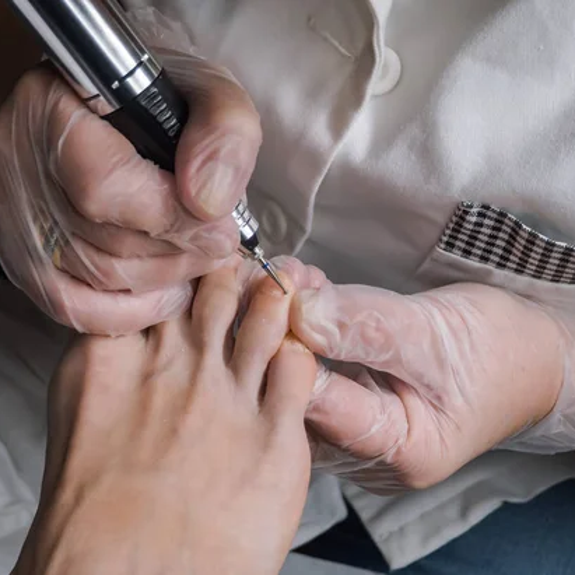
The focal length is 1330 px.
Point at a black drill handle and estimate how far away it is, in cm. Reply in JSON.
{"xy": [153, 122], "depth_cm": 34.6}
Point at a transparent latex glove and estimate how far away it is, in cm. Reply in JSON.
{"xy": [116, 195], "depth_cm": 34.8}
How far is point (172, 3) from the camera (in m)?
0.404
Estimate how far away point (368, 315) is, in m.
0.376
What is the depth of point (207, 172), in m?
0.342
